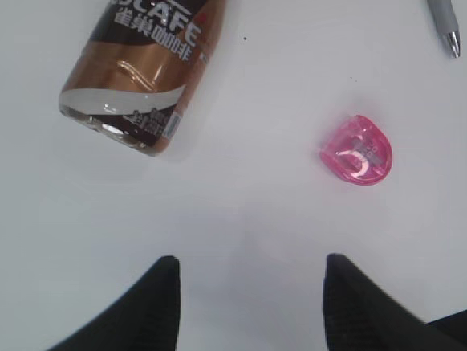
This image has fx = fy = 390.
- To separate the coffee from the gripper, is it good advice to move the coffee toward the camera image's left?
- yes
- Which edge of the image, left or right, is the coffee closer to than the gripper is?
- left
